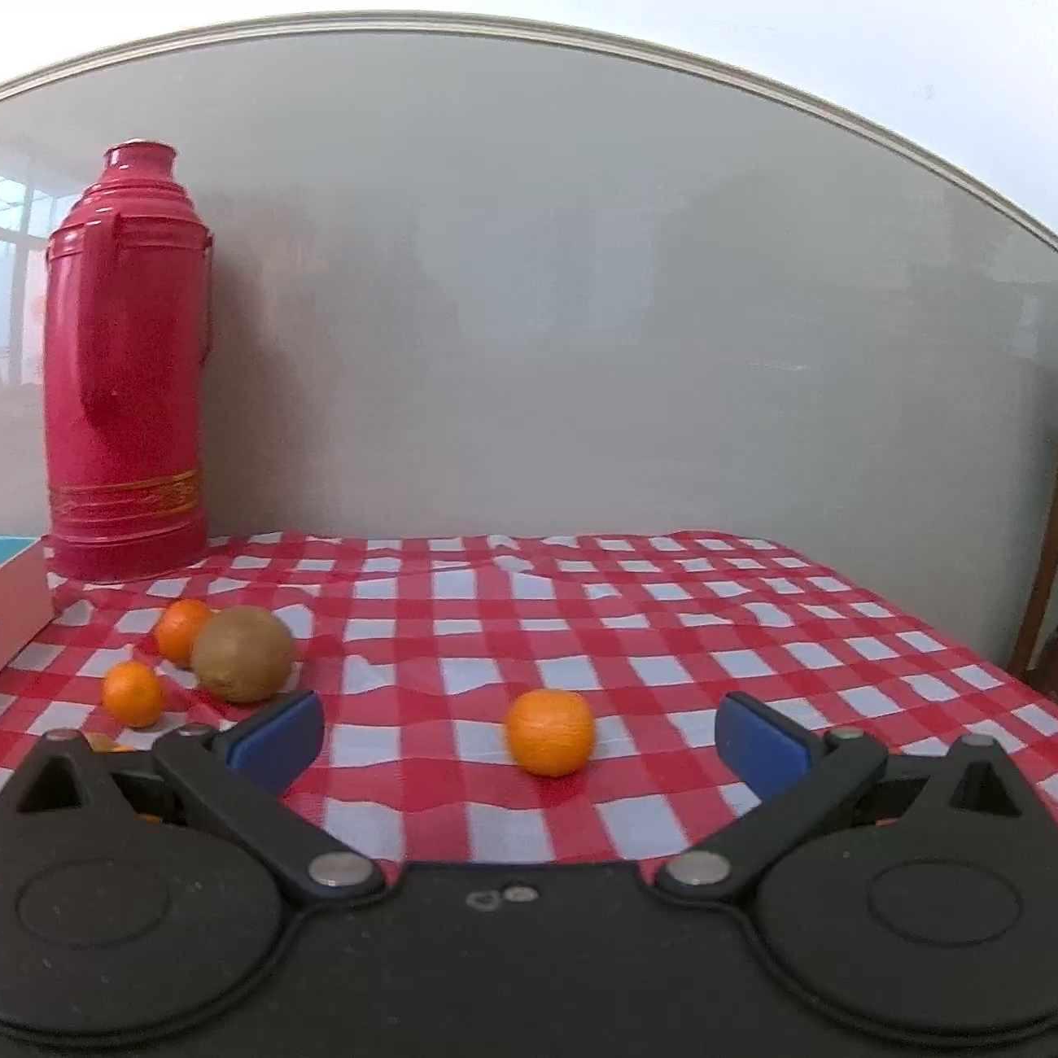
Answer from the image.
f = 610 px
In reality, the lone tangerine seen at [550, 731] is 3.7 centimetres wide.
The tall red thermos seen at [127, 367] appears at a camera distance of 35.6 centimetres.
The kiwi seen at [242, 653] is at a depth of 25.9 centimetres.
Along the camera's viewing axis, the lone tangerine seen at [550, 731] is 23.1 centimetres out.
